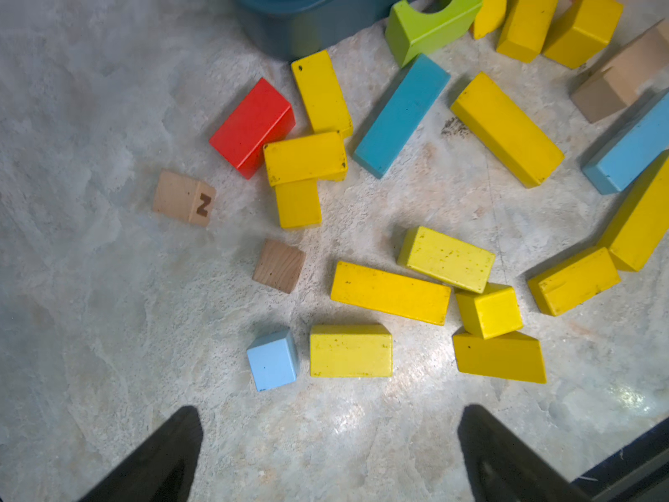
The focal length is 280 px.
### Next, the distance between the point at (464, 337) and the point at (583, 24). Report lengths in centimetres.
22.8 centimetres

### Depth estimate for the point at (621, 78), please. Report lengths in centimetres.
20.6 centimetres

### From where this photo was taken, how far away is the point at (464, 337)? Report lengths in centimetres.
22.1 centimetres

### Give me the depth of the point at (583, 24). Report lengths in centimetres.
20.3 centimetres

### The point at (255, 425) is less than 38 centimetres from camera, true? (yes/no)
yes

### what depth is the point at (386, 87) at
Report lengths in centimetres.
22.9 centimetres

